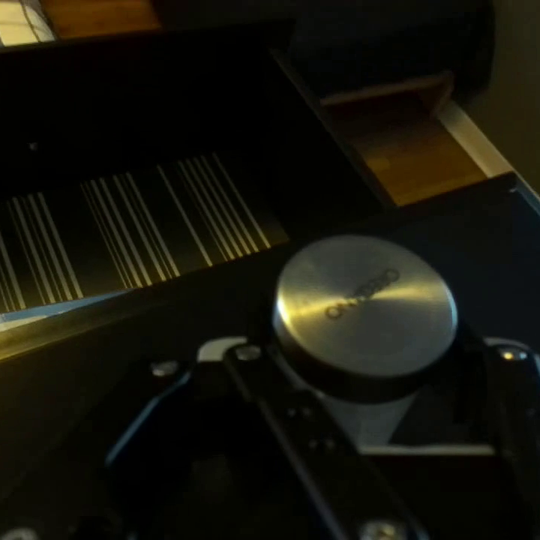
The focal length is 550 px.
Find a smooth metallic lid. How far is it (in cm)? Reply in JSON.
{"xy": [364, 312], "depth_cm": 13.2}
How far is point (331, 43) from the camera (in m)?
2.003
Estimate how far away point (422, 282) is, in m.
0.139
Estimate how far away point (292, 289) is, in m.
0.138
